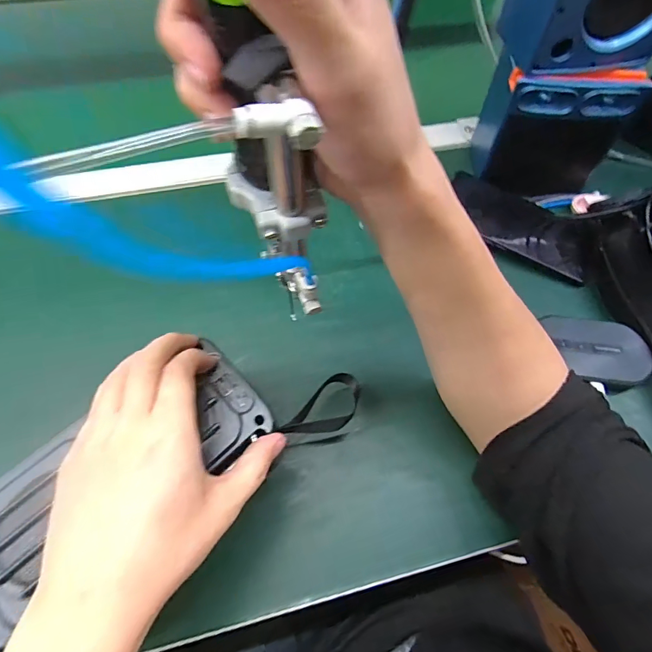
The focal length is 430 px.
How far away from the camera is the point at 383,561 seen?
0.337 metres

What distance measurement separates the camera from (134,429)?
226 millimetres

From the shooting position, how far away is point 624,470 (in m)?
0.250

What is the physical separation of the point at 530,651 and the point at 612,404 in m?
0.204

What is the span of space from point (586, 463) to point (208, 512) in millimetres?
213

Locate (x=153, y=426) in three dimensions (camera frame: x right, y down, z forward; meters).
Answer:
(-0.085, 0.048, 0.226)

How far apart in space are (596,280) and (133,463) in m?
0.436

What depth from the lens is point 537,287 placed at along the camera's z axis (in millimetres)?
439

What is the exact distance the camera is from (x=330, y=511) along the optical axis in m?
0.353

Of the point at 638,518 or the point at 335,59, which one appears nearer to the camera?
the point at 335,59

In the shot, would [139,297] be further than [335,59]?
Yes

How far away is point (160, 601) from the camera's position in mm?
216

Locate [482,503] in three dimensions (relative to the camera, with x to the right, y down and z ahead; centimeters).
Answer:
(11.4, 12.4, 32.5)

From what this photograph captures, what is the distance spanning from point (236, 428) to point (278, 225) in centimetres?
14.6

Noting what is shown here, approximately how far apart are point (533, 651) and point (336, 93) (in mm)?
355

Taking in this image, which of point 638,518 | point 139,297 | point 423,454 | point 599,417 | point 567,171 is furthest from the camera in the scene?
point 139,297

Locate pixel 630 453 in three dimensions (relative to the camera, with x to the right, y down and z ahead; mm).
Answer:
(177, 71, 255)

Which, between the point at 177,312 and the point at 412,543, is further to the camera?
the point at 177,312

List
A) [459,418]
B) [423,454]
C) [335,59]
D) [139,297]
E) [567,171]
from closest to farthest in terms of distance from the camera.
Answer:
[335,59], [459,418], [423,454], [567,171], [139,297]

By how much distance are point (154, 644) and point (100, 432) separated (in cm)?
16.2

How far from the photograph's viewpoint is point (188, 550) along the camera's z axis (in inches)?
8.85

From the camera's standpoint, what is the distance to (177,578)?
22.2 centimetres

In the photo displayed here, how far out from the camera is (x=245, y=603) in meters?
0.329
